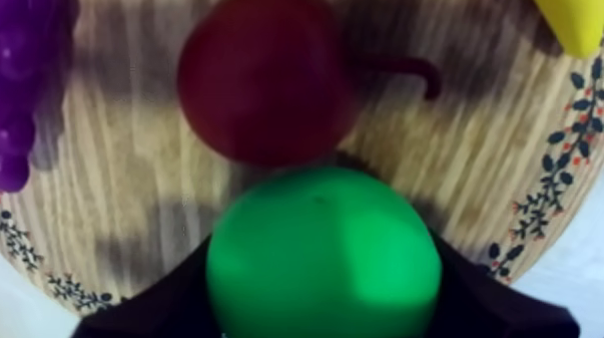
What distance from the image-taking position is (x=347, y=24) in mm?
123

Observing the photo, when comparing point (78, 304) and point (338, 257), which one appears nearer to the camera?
point (338, 257)

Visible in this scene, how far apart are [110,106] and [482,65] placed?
14.1 cm

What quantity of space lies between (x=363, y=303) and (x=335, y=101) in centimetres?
5.2

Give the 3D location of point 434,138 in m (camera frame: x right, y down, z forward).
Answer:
(0.050, -0.011, 0.140)

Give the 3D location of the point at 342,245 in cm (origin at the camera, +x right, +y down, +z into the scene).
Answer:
(0.9, 1.8, 9.1)

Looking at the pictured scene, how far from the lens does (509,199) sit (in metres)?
0.144

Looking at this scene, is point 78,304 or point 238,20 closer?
point 238,20

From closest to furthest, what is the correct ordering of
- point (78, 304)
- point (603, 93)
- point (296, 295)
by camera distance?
point (296, 295)
point (603, 93)
point (78, 304)

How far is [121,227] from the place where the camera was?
15.6 centimetres

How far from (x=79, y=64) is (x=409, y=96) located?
125 mm

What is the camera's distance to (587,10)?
8.8 centimetres

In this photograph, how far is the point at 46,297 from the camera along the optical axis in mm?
180

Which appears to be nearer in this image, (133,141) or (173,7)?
(173,7)

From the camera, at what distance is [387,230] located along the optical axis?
96 mm

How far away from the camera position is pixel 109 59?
0.420 feet

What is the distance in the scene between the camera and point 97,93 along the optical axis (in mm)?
133

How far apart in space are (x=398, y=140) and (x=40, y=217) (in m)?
0.162

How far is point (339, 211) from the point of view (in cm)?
9.6

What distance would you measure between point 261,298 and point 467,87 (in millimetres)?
102

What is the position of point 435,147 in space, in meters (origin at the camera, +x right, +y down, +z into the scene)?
(0.051, -0.008, 0.142)

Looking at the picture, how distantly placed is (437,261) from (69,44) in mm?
149

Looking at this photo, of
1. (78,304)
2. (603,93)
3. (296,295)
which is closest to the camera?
(296,295)
